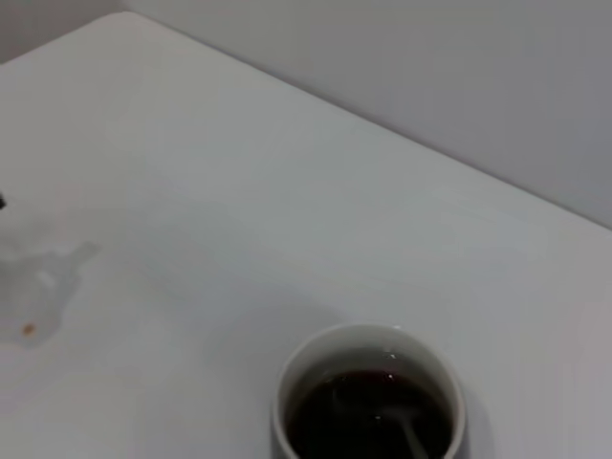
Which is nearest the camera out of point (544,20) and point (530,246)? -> Point (544,20)
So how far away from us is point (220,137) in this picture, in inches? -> 19.4 inches
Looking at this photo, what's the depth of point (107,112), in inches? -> 20.7 inches
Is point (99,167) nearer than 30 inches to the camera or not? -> Yes
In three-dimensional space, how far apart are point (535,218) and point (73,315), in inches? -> 12.6 inches
